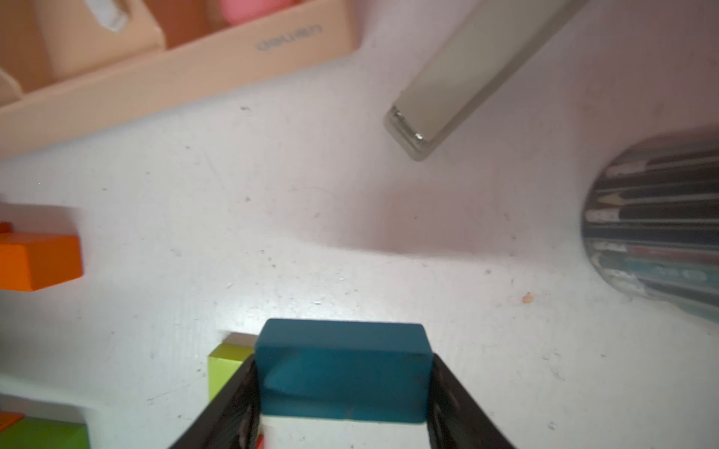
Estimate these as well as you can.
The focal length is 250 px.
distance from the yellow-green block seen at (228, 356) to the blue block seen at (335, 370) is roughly 114 millimetres
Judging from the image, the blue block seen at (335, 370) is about 58 millimetres long.
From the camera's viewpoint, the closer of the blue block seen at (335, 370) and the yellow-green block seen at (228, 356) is the blue block.
